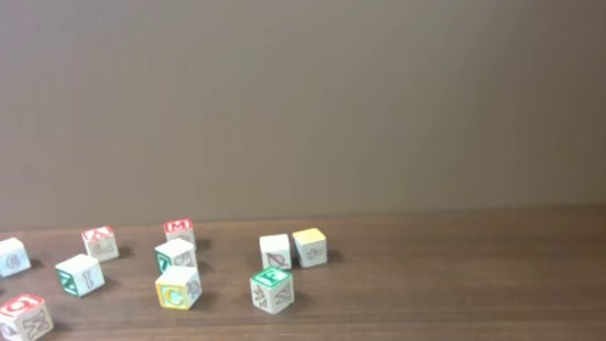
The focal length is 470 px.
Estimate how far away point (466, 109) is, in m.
0.586
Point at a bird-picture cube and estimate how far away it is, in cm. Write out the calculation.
Position in the image: (22, 315)
Edge pixels: (12, 299), (35, 340)
Span in the image = sqrt((35 - 12)^2 + (340 - 299)^2) = 47 px
Real span ≈ 4.2 cm
Distance = focal length * real span / span in the image = 470 * 4.2 / 47 = 42.0 cm
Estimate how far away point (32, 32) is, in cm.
52.5
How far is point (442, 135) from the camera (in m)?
0.599
